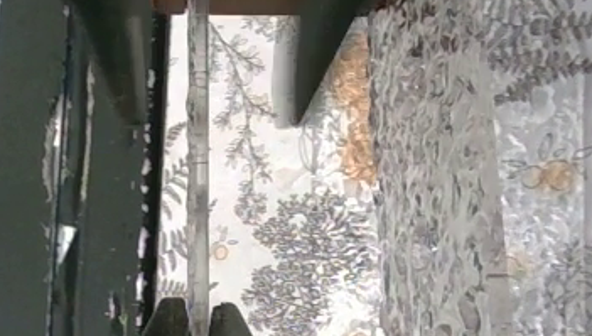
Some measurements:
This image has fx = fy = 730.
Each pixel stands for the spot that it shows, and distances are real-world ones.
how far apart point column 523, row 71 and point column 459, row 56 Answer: 7.6 inches
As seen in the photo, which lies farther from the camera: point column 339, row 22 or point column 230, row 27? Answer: Point column 230, row 27
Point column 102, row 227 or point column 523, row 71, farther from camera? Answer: Point column 102, row 227
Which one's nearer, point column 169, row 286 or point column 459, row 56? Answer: Point column 459, row 56
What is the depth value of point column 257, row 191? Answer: 14.6 inches
